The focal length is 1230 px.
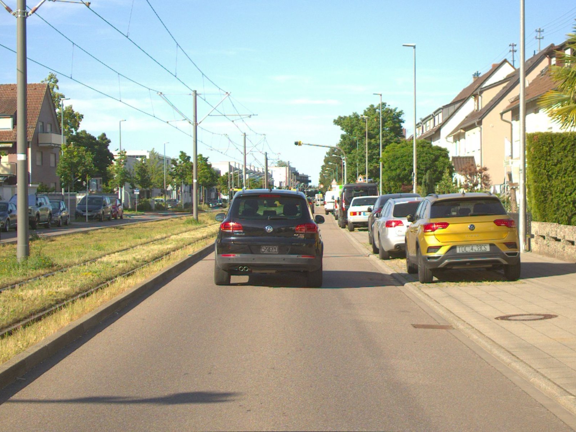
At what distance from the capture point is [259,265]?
19980 mm

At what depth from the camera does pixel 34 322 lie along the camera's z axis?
14369 millimetres

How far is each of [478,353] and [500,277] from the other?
10.5m

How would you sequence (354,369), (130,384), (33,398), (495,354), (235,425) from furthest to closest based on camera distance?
(495,354), (354,369), (130,384), (33,398), (235,425)

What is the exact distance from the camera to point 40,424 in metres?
8.24

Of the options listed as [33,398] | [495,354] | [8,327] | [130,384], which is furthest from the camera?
[8,327]

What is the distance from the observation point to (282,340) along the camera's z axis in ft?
43.4

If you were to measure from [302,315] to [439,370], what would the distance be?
5.10 meters

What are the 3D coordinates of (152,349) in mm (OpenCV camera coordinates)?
(-1332, 1306, 12139)

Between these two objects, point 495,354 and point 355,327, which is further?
point 355,327

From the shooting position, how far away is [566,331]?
1388 centimetres

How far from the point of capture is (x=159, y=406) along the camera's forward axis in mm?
8901

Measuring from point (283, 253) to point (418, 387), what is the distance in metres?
10.1

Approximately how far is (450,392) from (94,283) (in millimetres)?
11200

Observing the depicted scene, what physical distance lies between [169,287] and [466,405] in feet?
36.6

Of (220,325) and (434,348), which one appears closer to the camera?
(434,348)

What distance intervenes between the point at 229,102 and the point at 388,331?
5234 cm

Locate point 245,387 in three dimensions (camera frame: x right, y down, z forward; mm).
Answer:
(-340, 1368, 9913)

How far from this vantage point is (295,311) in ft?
54.3

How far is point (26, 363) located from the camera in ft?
33.7

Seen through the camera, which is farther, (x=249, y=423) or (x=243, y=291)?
(x=243, y=291)

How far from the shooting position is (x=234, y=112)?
6615 centimetres

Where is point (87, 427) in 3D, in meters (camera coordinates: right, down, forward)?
(-1.34, 1.40, 8.23)
